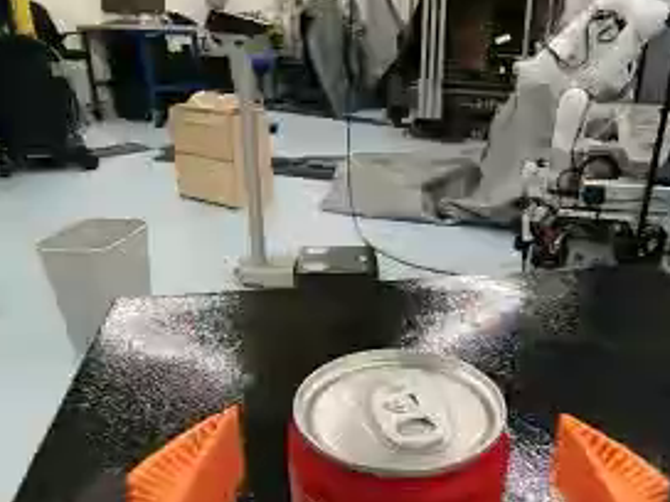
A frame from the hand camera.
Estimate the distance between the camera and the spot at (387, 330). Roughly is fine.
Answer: It's about 0.4 meters away.
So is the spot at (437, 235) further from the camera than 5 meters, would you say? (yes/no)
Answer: no
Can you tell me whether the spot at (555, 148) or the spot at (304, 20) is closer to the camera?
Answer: That's the spot at (555, 148).
